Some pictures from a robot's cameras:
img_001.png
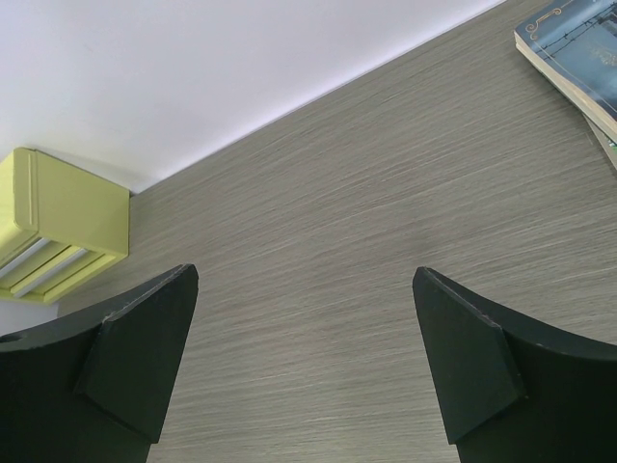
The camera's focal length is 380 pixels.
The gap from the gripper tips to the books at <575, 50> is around 35.4 cm.
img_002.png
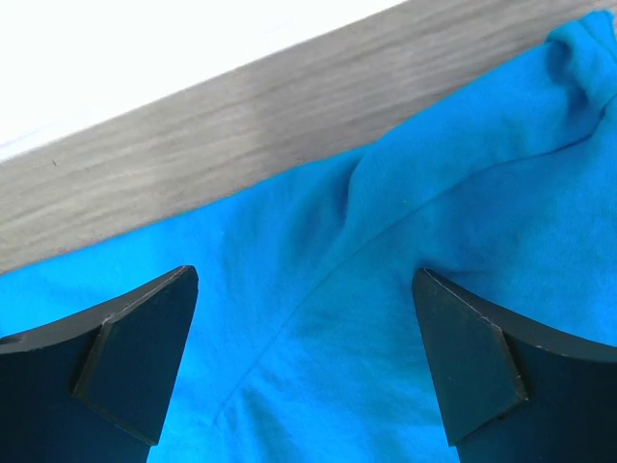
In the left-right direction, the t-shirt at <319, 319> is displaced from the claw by 0.7 cm to the right.
